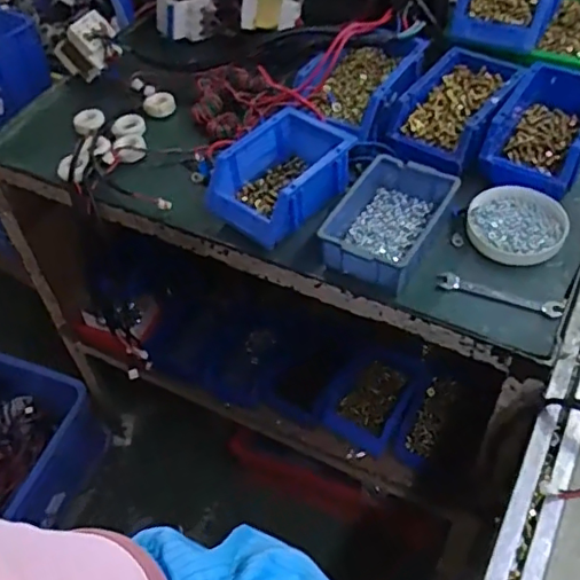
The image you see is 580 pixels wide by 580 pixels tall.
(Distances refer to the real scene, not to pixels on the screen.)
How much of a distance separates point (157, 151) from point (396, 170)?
0.321 m

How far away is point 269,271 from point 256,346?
1.320ft

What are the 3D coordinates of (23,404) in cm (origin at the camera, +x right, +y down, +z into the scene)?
(-57.5, 24.6, 138.3)

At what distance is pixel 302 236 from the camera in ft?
2.437

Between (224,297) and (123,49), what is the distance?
1.401 feet

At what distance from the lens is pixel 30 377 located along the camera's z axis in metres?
1.387

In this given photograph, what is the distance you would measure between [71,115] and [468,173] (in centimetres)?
56.8

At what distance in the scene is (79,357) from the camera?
120.4 cm

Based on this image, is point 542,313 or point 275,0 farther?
point 275,0

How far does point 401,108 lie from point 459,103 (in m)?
0.081

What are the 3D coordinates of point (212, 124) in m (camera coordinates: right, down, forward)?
(-0.105, -0.224, 0.870)

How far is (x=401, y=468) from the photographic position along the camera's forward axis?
0.972 meters

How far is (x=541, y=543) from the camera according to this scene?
0.520 m

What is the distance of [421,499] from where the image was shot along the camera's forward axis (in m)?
0.953

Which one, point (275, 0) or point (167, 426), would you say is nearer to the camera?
point (275, 0)

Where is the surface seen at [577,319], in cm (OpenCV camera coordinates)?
(29.0, 3.0, 65.1)

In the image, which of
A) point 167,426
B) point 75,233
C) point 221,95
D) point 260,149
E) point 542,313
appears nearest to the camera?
point 542,313

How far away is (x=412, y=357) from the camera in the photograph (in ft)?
3.422

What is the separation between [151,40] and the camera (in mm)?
1063

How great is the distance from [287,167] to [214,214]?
0.392 ft

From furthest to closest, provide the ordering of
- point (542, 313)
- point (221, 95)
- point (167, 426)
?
point (167, 426) > point (221, 95) > point (542, 313)

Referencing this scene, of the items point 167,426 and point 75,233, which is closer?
point 75,233

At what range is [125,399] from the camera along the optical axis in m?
1.438
